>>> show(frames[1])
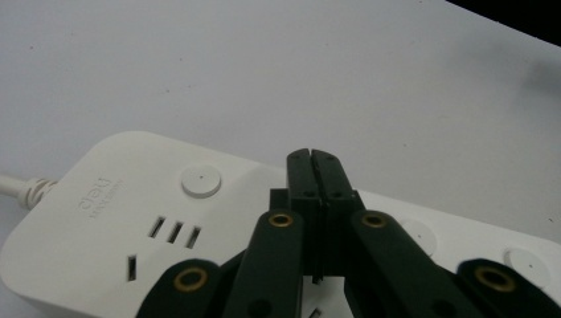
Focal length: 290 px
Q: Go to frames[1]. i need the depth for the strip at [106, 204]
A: 96 millimetres
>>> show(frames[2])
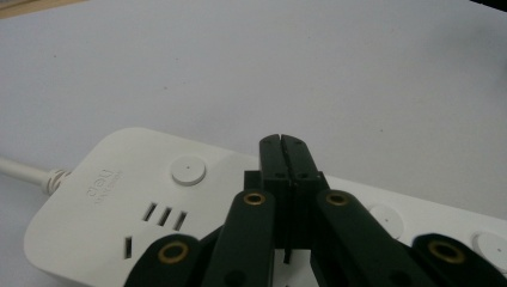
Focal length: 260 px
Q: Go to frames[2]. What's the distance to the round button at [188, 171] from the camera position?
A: 110 millimetres
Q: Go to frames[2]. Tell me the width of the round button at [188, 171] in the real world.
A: 14 millimetres
